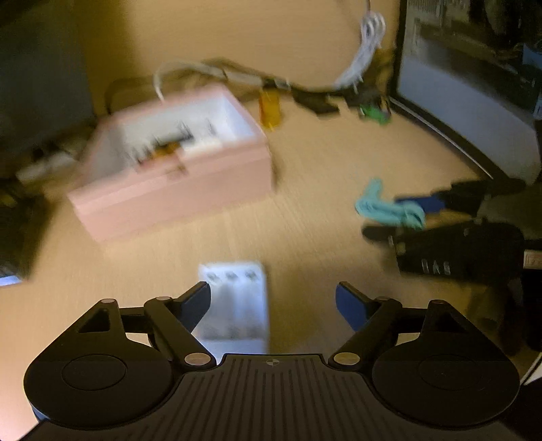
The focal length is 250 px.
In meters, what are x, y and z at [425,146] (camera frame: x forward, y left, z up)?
(0.348, -0.254, 0.127)

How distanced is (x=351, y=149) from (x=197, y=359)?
33.7cm

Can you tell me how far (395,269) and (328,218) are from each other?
8.2cm

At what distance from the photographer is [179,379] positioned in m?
0.05

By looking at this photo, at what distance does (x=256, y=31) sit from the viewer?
36.0 centimetres

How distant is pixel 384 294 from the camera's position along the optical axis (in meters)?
0.18

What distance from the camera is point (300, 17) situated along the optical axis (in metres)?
0.35

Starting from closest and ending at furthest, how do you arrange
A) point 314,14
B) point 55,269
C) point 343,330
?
point 343,330 < point 55,269 < point 314,14

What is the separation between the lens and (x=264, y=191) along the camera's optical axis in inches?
10.21

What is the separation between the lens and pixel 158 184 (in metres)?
0.21

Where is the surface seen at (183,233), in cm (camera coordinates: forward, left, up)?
(23.6, 8.6, -1.0)

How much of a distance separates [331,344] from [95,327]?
0.15 meters

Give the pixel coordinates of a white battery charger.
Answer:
[237, 302]

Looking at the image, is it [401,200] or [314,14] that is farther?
[314,14]

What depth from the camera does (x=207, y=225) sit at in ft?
0.80

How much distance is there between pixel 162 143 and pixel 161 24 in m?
0.23

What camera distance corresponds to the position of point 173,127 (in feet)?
1.13

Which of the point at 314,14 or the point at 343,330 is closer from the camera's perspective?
the point at 343,330
